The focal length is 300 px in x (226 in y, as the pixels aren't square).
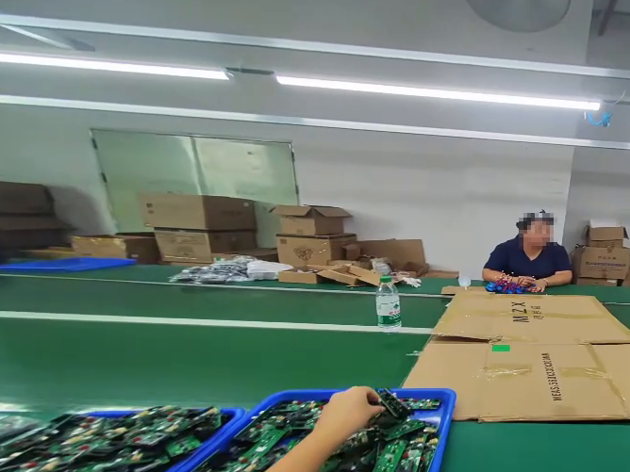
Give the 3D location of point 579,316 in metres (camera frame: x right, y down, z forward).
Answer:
(0.811, 0.374, 0.814)

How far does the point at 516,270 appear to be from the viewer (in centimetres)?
155.2

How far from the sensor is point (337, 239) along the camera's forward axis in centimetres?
367.1

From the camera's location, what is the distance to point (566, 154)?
85.60 inches

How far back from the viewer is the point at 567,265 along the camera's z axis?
148.4 centimetres

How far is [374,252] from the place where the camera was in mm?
4107

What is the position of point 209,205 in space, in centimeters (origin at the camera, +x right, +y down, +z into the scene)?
(-109.3, -45.9, 534.3)

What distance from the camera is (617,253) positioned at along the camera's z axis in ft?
7.786

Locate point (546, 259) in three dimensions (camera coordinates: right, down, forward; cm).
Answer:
(116.3, 13.9, 150.2)

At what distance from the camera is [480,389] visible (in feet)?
1.824

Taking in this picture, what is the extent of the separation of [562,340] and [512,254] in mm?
991

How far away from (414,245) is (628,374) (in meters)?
3.505

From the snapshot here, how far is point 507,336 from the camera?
2.536ft

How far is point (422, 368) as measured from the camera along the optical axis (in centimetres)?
70.3
